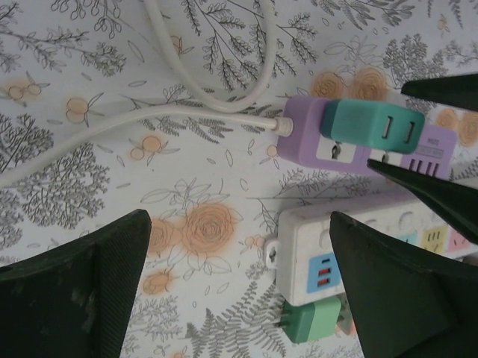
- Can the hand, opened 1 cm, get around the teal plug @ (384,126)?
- No
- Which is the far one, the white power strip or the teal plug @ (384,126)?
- The white power strip
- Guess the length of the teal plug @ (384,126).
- 5.7 cm
